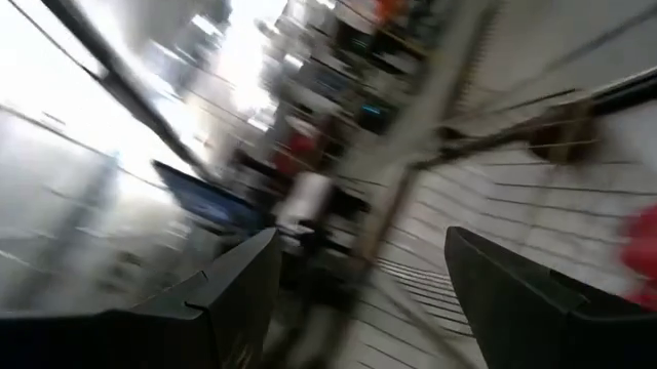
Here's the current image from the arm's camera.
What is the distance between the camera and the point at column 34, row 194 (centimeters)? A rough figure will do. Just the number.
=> 267
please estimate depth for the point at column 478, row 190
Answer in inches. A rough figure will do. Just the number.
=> 21
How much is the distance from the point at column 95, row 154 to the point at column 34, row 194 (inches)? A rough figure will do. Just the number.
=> 22
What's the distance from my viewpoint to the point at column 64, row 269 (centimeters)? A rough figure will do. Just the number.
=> 294
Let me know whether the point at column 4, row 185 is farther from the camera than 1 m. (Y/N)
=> Y
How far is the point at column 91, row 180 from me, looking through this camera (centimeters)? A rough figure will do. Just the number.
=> 302
